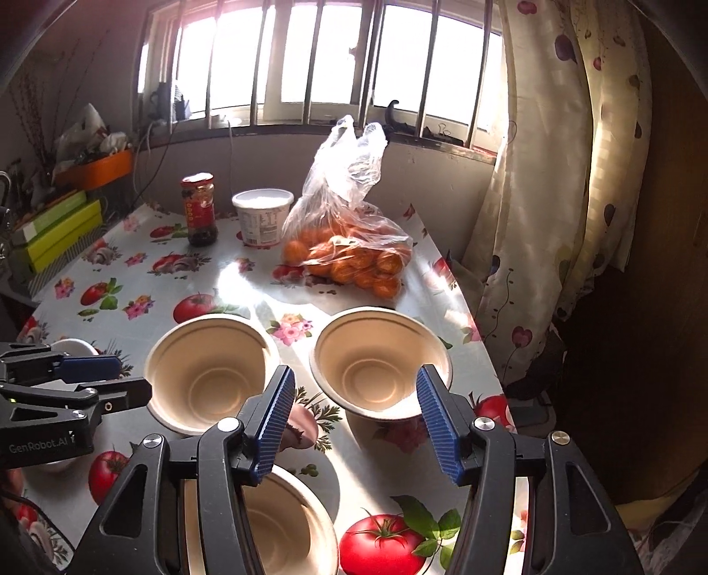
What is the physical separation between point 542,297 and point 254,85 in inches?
31.72

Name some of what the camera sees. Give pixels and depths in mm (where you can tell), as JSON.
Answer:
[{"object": "curtain", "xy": [552, 176], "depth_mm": 345}, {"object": "orange tray", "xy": [95, 166]}]

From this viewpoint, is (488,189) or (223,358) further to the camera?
(488,189)

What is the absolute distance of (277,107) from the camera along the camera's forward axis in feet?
1.933

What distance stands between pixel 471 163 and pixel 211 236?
646mm

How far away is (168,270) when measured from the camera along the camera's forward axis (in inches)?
15.67

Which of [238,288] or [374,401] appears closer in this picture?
[374,401]

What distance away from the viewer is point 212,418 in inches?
8.37

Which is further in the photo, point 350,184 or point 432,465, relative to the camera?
point 350,184

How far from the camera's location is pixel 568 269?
0.378 m

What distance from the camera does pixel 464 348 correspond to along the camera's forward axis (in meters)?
0.315

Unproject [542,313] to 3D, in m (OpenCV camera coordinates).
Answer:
(0.347, 0.024, 0.414)

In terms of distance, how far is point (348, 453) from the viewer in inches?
8.33

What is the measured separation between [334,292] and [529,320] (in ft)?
1.188

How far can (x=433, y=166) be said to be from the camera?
24.00 inches

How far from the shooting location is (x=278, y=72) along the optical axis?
1.731 feet

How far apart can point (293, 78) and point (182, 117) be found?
1.121 ft

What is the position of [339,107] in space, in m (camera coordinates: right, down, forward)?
(-0.037, -0.511, 0.587)
